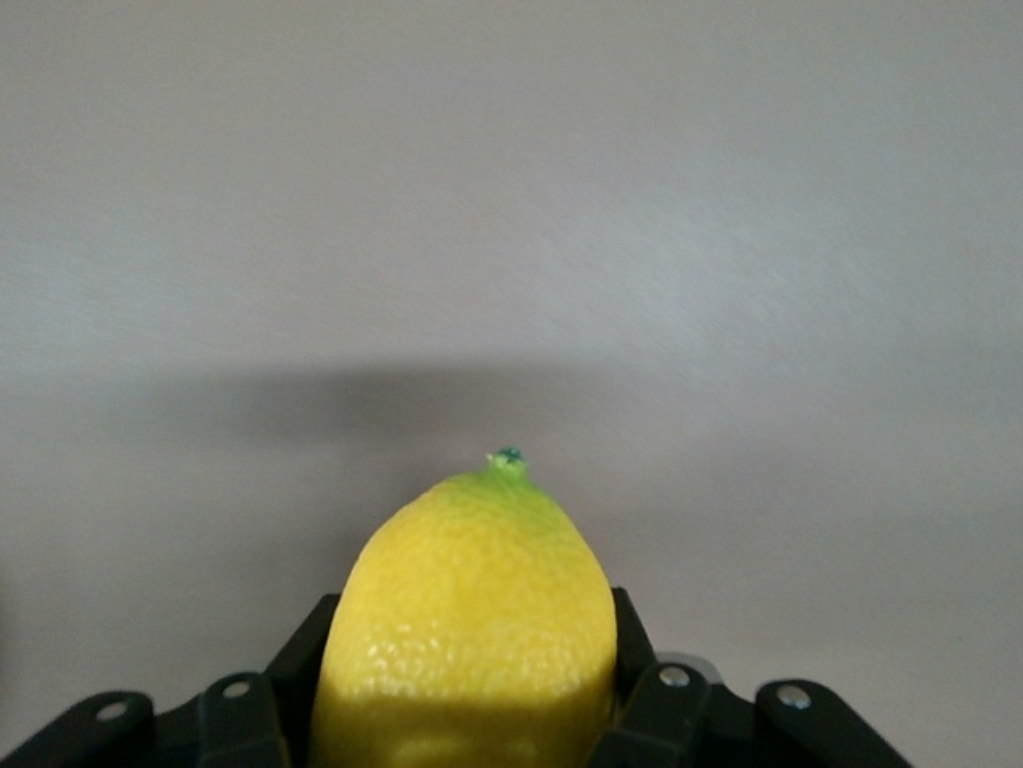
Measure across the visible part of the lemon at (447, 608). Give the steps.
Physical size ≈ 5.7 cm
Edges: (338, 608), (613, 608)
Apparent size = 613 - 338 = 275 px
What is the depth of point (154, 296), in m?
0.244
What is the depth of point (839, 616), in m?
0.240
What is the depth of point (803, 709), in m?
0.100
